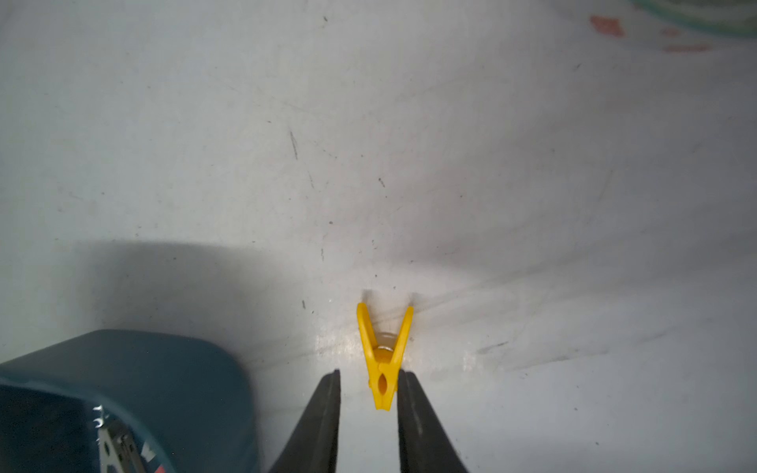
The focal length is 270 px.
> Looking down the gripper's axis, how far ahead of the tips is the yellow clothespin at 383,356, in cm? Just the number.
3.8
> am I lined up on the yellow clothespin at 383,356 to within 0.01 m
no
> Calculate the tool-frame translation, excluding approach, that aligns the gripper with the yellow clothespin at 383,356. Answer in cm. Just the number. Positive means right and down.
0.6, 3.0
